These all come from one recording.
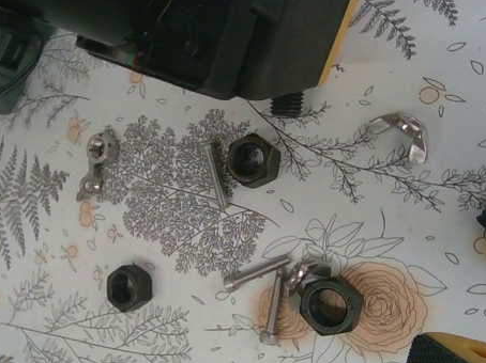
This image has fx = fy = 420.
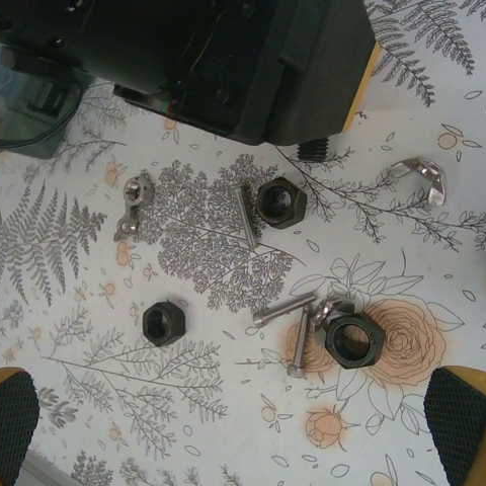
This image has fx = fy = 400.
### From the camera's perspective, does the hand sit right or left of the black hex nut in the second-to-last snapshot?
right

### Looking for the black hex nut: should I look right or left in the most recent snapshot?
left

